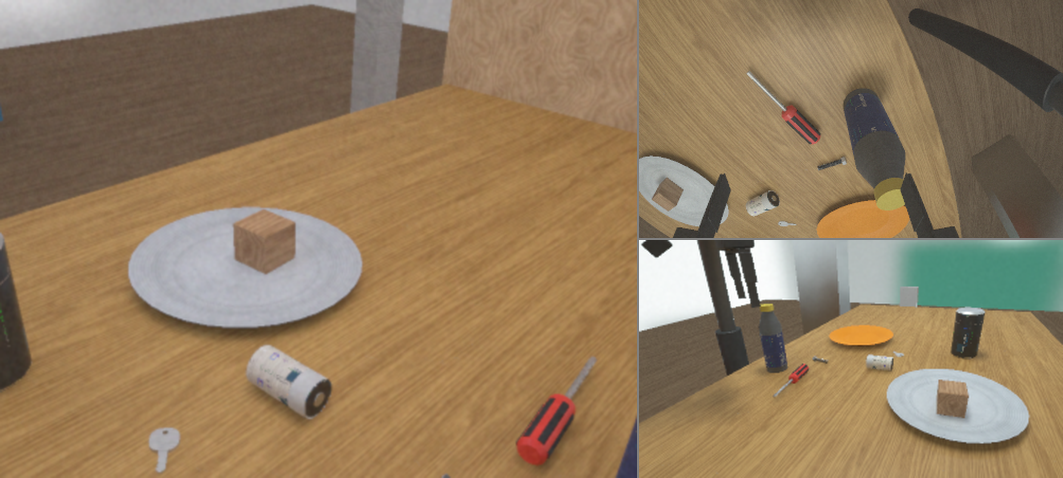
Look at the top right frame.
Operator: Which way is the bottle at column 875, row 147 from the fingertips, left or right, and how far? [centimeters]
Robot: Right: 5.5 centimeters
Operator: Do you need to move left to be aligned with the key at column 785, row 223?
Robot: Yes
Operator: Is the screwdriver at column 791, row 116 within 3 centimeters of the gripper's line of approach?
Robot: No
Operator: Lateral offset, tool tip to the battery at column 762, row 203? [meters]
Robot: Left: 0.097 meters
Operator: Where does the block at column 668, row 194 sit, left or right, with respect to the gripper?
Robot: Left
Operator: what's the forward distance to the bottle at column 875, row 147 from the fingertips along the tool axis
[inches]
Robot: About 2.7 inches
